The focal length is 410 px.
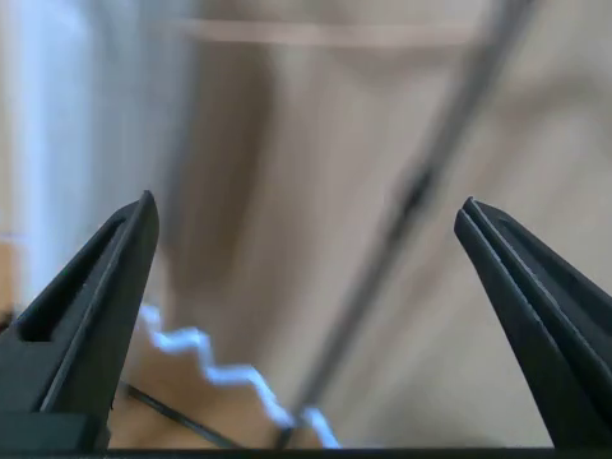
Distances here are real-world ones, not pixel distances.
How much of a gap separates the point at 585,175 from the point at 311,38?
411 mm

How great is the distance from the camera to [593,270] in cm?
64.2

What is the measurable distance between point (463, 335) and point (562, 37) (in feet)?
1.655

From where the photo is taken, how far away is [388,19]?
53.1 centimetres

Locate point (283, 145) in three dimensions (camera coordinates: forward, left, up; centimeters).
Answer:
(66.5, 3.6, 13.3)

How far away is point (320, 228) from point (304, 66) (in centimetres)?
27.4

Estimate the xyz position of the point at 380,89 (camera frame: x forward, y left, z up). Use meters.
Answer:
(0.580, -0.103, 0.193)

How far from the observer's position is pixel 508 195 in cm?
61.3

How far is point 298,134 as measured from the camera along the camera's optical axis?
2.126 feet

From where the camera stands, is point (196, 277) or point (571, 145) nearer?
point (571, 145)

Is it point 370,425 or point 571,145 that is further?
point 370,425

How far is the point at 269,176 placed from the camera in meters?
0.702

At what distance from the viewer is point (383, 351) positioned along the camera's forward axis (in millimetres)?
851

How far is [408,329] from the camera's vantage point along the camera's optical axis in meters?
0.801

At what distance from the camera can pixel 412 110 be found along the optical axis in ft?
1.911

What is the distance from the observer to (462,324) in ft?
2.501

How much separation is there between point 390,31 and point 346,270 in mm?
405

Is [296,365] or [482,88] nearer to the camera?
[482,88]

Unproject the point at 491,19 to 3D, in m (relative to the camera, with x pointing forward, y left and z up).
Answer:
(0.500, -0.219, 0.248)

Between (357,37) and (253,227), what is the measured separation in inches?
14.73

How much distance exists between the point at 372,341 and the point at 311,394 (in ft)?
0.896
